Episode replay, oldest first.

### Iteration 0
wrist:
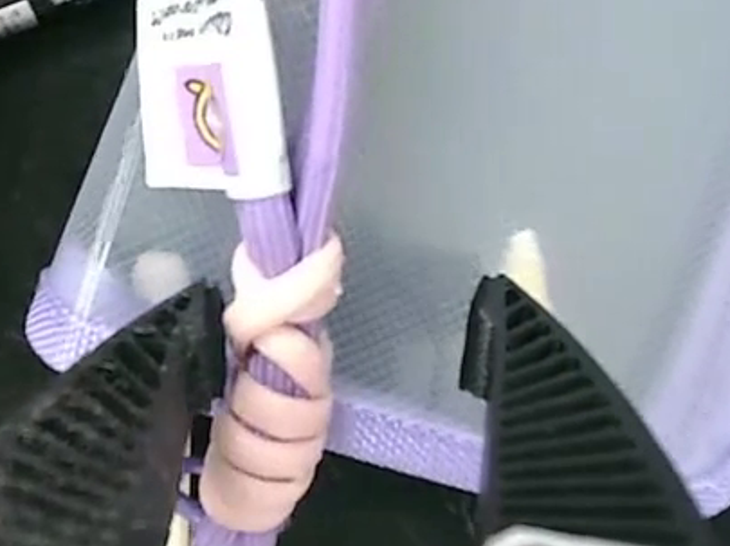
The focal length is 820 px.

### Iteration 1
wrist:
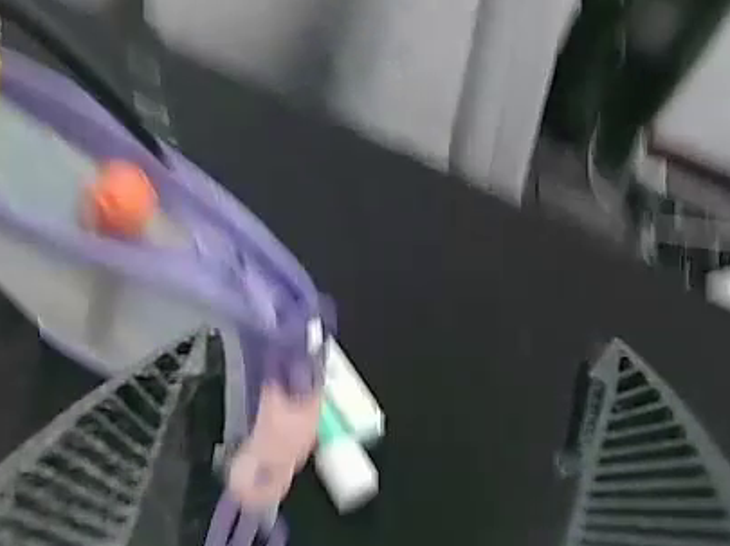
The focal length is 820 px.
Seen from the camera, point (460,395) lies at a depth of 40.2 centimeters.
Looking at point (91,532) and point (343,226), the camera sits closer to point (91,532).
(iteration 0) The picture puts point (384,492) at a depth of 17.2 centimeters.
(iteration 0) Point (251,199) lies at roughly 11.8 centimeters from the camera.
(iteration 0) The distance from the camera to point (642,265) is 17.0 centimeters.
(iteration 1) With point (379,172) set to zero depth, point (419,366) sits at -7.4 centimeters.
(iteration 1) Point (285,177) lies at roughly 45.7 centimeters from the camera.
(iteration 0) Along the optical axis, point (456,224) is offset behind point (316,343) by 3.8 centimeters.
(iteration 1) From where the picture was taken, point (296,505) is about 35.3 centimeters away.
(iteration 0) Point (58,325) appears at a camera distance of 15.7 centimeters.
